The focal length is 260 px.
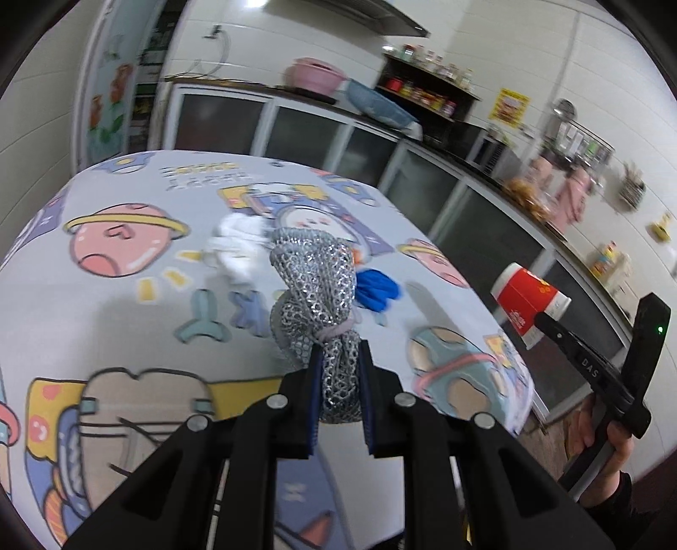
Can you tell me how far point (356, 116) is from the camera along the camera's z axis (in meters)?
1.268

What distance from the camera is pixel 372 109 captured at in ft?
4.335

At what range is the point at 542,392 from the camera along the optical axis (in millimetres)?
903

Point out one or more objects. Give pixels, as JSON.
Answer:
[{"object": "silver mesh wrapper", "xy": [315, 284]}]

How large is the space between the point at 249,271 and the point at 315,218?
0.204 m

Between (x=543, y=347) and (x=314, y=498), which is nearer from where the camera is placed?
(x=314, y=498)

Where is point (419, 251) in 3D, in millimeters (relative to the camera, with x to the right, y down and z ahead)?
(174, -80, 535)

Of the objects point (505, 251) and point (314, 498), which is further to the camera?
point (505, 251)

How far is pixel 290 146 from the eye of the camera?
1254 millimetres

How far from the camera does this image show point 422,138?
6.142 ft

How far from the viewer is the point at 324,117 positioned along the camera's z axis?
3.910 ft

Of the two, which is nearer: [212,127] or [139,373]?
[139,373]

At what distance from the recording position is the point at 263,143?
1163mm

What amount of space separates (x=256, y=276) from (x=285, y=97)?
3.939 feet

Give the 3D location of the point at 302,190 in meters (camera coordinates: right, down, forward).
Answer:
(-0.075, -0.212, 0.530)

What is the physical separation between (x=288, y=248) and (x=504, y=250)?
4.120 ft

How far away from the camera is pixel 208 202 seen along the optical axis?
362mm

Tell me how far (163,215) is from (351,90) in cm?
155.0
